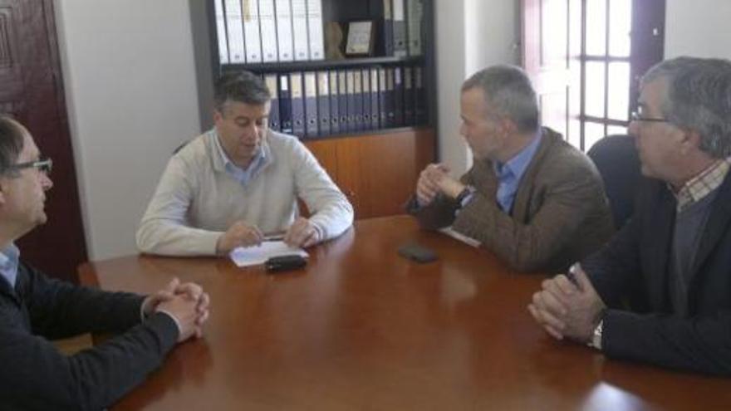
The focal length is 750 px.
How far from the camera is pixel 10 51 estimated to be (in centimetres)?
351

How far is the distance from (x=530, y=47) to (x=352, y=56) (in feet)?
2.85

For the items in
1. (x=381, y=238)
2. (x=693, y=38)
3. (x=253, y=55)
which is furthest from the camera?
(x=253, y=55)

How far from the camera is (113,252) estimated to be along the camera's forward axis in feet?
12.3

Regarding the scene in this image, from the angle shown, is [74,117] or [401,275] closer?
[401,275]

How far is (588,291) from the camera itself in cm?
142

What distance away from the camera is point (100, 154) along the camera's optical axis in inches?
143

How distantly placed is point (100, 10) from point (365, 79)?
128 centimetres

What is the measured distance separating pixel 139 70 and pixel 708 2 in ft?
8.15

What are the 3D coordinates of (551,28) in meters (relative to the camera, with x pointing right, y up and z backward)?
(0.88, 0.84, -3.59)

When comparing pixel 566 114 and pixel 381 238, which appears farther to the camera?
pixel 566 114

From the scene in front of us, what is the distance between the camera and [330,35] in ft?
12.5

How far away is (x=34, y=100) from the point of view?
3.59 m

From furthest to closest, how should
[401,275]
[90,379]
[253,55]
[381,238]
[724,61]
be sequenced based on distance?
[253,55], [381,238], [401,275], [724,61], [90,379]

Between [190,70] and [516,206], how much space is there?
223cm

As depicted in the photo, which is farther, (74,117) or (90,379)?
(74,117)

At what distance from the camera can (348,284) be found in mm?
1798

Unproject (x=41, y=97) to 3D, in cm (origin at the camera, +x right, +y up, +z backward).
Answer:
(-155, 52, -360)

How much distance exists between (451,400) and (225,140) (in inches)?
56.7

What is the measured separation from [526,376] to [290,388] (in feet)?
1.30

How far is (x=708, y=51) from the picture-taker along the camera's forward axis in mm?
2516

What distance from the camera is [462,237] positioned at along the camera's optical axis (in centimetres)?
215

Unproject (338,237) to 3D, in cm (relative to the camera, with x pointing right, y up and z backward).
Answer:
(-8, -10, -223)
